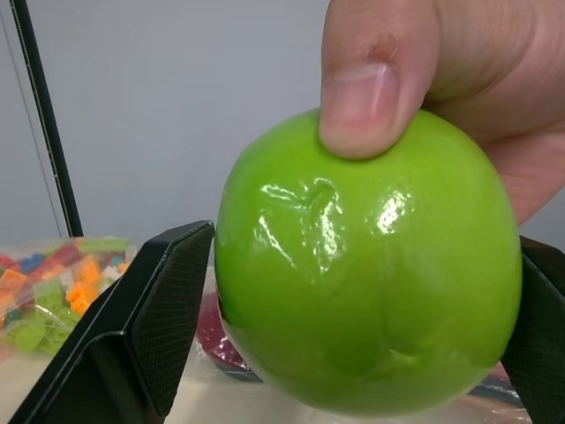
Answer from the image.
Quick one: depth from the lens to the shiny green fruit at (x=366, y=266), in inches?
2.5 in
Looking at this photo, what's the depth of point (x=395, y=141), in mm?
64 mm
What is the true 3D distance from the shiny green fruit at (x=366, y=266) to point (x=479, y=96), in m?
0.055 m
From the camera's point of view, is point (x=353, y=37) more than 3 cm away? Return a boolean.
true
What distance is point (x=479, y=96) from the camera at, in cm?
8.5 cm
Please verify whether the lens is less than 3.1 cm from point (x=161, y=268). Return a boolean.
false
